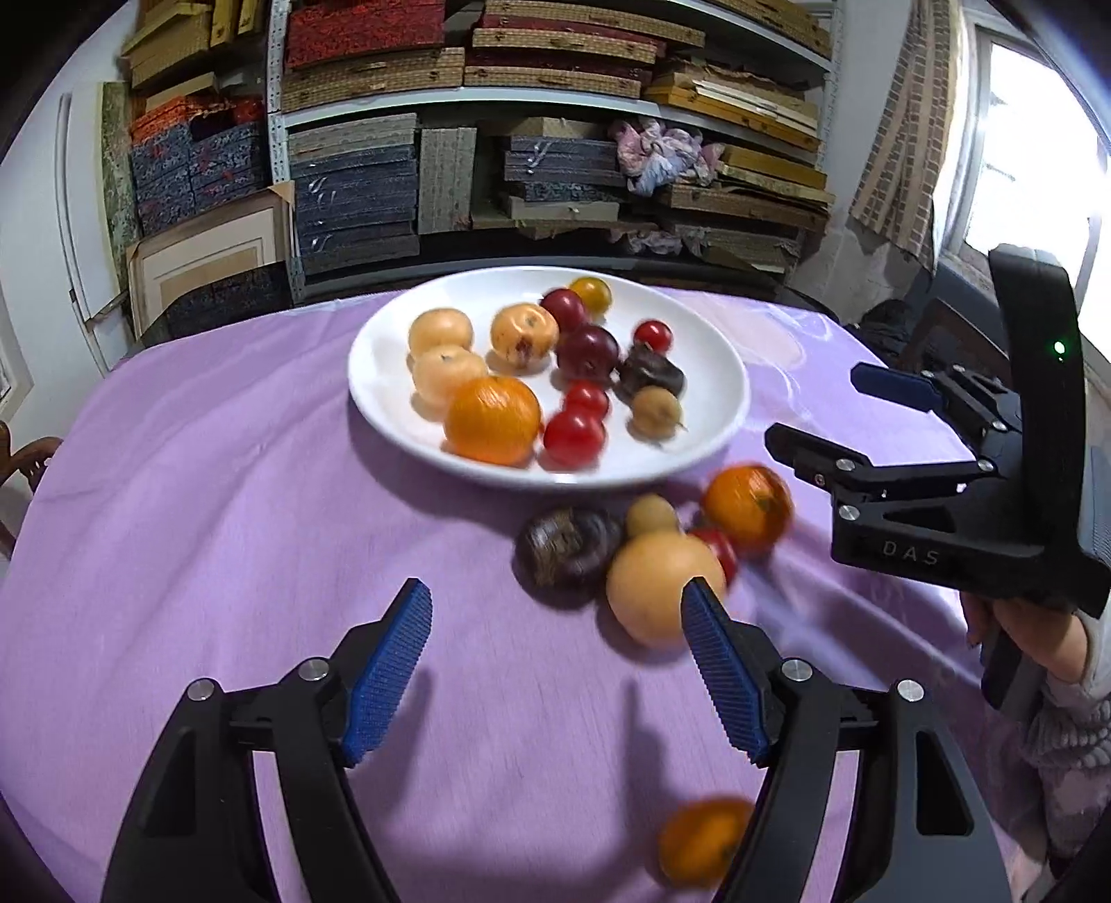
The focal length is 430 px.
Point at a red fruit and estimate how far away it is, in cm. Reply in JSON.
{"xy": [573, 434], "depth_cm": 20.5}
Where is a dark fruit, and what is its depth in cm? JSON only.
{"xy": [569, 547], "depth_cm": 17.4}
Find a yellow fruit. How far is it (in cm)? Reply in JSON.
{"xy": [445, 368], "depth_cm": 22.6}
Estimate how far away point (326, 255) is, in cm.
109.0
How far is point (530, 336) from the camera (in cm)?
25.9
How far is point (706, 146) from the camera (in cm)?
105.5
